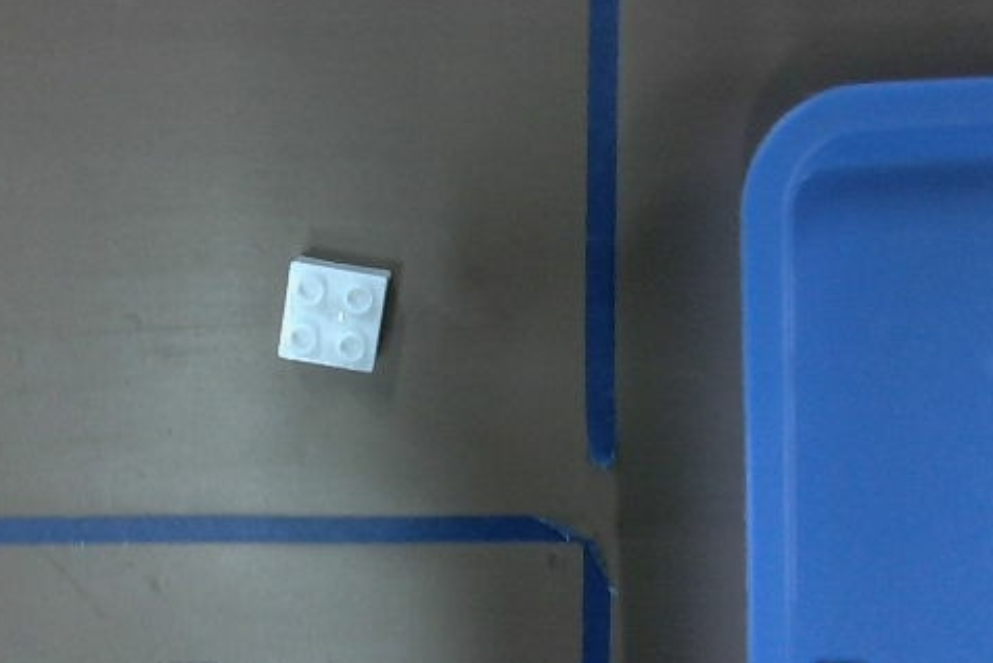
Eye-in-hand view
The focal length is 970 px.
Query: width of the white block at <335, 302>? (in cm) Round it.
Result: 3
